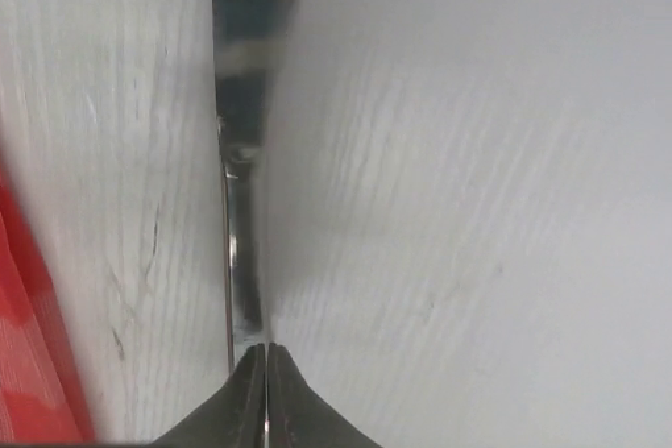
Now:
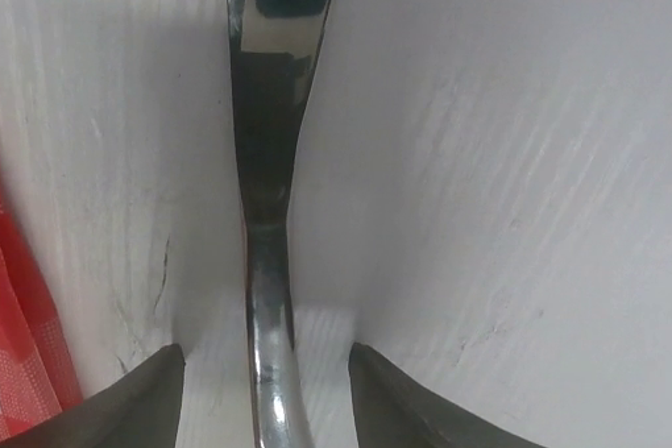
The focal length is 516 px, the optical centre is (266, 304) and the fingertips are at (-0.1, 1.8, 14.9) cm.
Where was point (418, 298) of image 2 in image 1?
[389, 257]
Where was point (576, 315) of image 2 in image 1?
[532, 271]
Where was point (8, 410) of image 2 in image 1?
[6, 382]
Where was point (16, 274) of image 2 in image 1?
[15, 244]
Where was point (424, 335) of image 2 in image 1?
[397, 294]
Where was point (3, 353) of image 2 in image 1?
[3, 322]
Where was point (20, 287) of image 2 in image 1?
[19, 257]
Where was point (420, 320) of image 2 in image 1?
[393, 279]
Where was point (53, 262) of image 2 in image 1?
[49, 235]
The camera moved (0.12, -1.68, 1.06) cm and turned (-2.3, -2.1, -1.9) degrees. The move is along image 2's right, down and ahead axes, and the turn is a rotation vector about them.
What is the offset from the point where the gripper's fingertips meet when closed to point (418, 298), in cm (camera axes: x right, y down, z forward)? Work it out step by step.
Same point in image 1: (389, 257)
Lens distortion: small
Corrected for the turn = (389, 257) rotated by (2.3, 2.1, 1.9) degrees = (412, 240)
Shift in y = 240 − 298 = -58 px
Pixels from centre = 240 − 304 = -64 px
Depth = (focal length × move down − pixels from centre × move ahead) ÷ shift = (516 × (-1.68) − (-64) × 1.06) ÷ (-58) = (-866.88 − (-67.84)) ÷ (-58) = -799.04 ÷ (-58) = 13.8 cm
Right of the camera = (x − centre x) × depth ÷ focal length = (418 − 266) × 13.8 ÷ 516 = 4.1 cm
Down from the camera = (y − centre y) × depth ÷ focal length = (298 − 304) × 13.8 ÷ 516 = -0.2 cm
Offset = (right, down, depth) − fingertips = (4.1, -0.2, 13.8) − (-0.1, 1.8, 14.9) = (4.2, -2.0, -1.1) cm
Would the fingertips close on that exact spot? no
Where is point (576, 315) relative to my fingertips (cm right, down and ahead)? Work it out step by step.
Same point in image 1: (532, 271)
Lens distortion: small
Corrected for the turn = (532, 271) rotated by (2.3, 2.1, 1.9) degrees = (559, 259)
Shift in y = 259 − 315 = -56 px
Pixels from centre = 259 − 304 = -45 px
Depth = (focal length × move down − pixels from centre × move ahead) ÷ shift = (516 × (-1.68) − (-45) × 1.06) ÷ (-56) = (-866.88 − (-47.7)) ÷ (-56) = -819.18 ÷ (-56) = 14.6 cm
Right of the camera = (x − centre x) × depth ÷ focal length = (576 − 266) × 14.6 ÷ 516 = 8.8 cm
Down from the camera = (y − centre y) × depth ÷ focal length = (315 − 304) × 14.6 ÷ 516 = 0.3 cm
Offset = (right, down, depth) − fingertips = (8.8, 0.3, 14.6) − (-0.1, 1.8, 14.9) = (8.9, -1.5, -0.3) cm
Would the fingertips close on that exact spot? no
